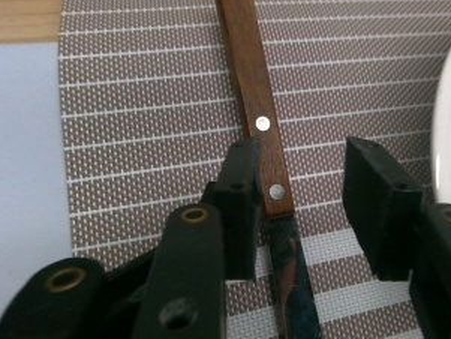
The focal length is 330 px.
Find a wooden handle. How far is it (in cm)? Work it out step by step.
Location: (235, 0)
Opposite edges: (240, 106), (272, 99)
Span in the image = √((272 − 240)² + (106 − 99)²) = 33 px
True span ≈ 1.4 cm
Distance = focal length × true span ÷ span in the image = 330 × 1.4 ÷ 33 = 14.0 cm
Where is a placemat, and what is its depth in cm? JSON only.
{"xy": [358, 35], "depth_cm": 16.6}
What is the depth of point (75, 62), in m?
0.138
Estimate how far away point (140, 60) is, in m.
0.143
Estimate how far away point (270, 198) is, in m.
0.120
